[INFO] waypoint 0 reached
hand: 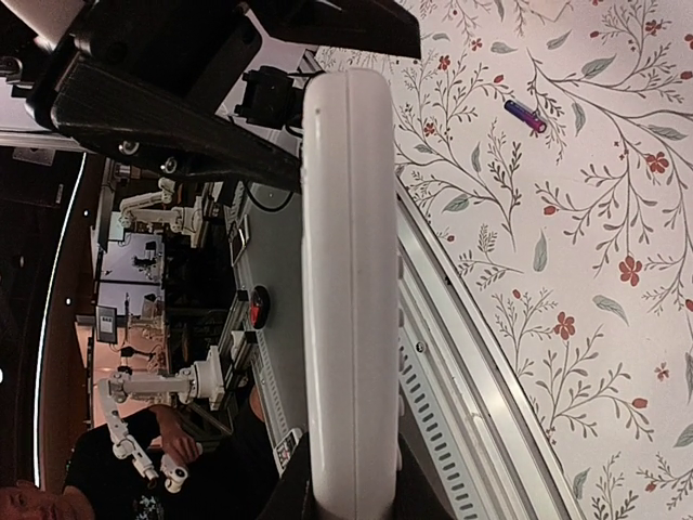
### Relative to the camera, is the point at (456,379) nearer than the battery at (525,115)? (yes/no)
no

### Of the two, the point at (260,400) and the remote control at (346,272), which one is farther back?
point at (260,400)

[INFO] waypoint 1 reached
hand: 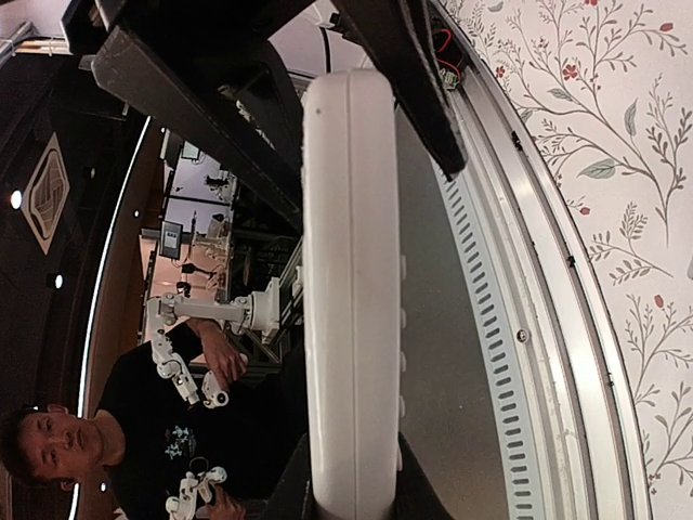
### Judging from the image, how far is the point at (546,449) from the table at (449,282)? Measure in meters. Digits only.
0.194

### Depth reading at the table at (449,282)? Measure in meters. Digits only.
0.373

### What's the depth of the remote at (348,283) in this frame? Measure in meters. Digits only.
0.059

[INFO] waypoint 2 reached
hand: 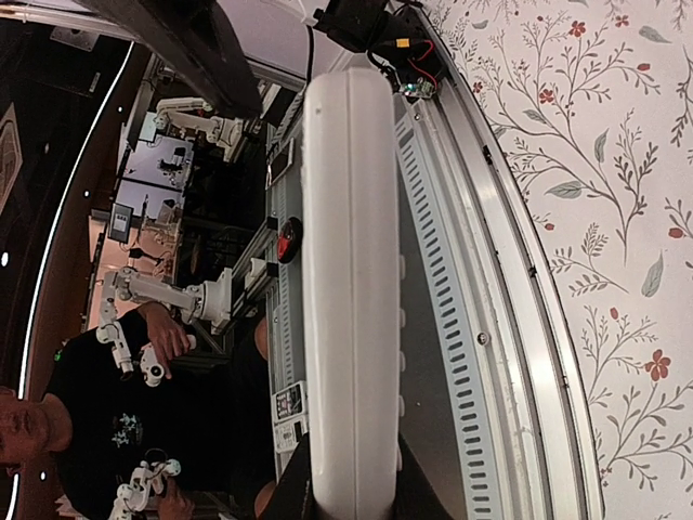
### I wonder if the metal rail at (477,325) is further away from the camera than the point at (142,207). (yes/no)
no

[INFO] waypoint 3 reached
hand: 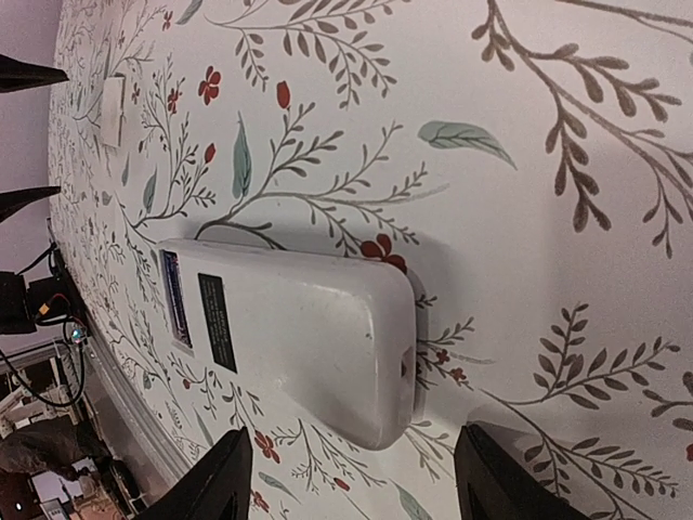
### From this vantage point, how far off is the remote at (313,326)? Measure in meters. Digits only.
0.096

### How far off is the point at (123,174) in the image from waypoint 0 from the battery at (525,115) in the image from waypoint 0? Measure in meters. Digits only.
1.012

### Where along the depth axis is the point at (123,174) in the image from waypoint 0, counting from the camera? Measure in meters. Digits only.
0.896

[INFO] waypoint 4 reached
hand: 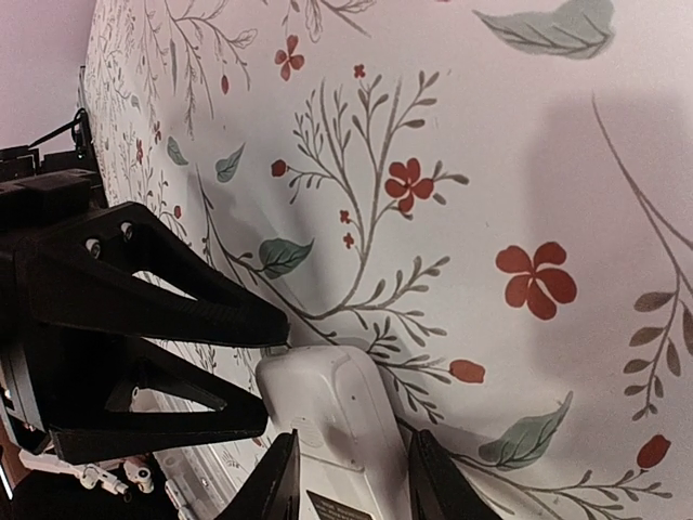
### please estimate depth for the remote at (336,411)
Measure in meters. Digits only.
0.093

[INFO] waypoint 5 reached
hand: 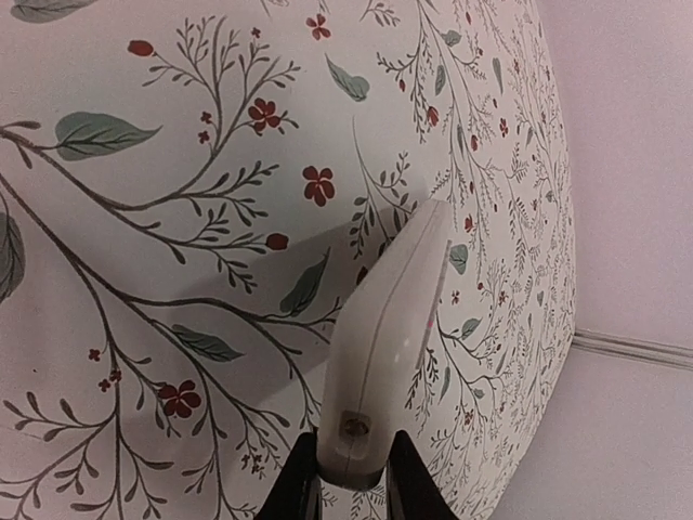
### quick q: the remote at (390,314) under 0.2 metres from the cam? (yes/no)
yes

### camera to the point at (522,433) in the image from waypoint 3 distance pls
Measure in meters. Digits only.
0.083

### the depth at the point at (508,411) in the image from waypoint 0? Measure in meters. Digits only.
0.263

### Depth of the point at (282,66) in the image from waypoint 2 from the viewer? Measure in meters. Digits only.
0.696

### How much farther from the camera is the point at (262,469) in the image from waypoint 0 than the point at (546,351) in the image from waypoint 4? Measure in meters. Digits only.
0.733

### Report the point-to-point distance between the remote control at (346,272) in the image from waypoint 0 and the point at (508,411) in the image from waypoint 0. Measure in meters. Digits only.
0.270

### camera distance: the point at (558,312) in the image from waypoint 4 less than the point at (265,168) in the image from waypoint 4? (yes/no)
yes

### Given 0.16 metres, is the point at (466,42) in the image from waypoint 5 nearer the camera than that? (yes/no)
no

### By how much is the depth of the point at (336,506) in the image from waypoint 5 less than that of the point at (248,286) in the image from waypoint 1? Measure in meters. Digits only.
2.668

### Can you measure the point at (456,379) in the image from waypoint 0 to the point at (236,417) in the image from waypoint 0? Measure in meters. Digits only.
0.823

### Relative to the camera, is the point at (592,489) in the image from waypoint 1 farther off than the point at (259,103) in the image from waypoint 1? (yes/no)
yes

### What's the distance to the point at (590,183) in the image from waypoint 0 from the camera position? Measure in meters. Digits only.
0.220

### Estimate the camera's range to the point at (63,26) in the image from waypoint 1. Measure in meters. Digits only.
0.070

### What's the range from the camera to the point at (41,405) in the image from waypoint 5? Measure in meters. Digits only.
0.077

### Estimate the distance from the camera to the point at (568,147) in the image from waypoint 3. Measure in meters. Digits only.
0.066

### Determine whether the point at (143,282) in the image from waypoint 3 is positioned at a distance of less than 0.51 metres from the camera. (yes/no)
yes

